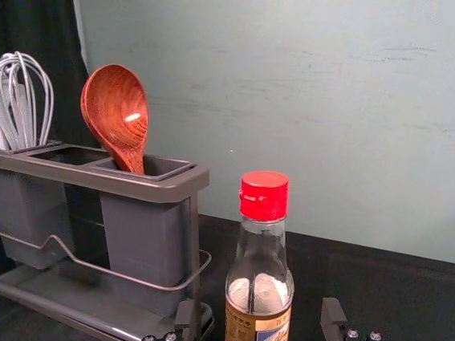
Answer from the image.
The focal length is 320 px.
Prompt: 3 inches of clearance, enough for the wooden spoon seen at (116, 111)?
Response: Yep.

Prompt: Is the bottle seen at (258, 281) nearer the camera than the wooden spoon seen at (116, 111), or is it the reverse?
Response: bottle

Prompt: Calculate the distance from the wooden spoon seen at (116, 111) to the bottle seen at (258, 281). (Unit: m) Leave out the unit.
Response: 0.178

